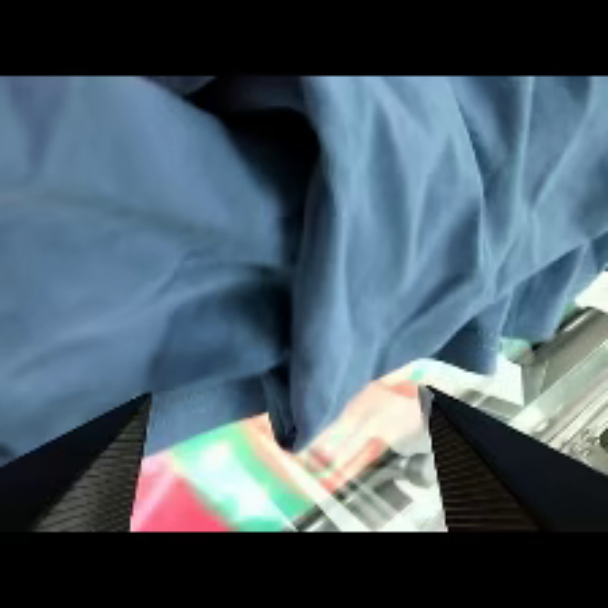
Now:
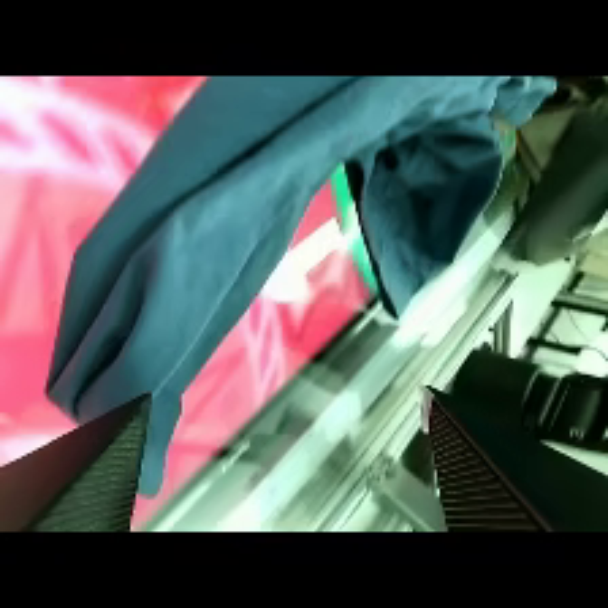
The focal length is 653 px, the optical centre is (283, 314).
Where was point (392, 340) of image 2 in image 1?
out of view
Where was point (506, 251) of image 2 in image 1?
out of view
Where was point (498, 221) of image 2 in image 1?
out of view
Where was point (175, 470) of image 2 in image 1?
hidden
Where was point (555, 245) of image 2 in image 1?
out of view
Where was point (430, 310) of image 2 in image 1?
out of view
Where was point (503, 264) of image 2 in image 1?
out of view
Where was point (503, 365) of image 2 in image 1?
out of view
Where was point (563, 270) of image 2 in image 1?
out of view
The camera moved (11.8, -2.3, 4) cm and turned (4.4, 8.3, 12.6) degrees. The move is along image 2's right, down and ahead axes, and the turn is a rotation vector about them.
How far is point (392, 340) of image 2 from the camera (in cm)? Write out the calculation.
In image 1: out of view, so can't triangulate
Depth by eye: about 55.0 cm
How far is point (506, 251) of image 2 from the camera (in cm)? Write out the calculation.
In image 1: out of view, so can't triangulate
Depth by eye: about 76.4 cm
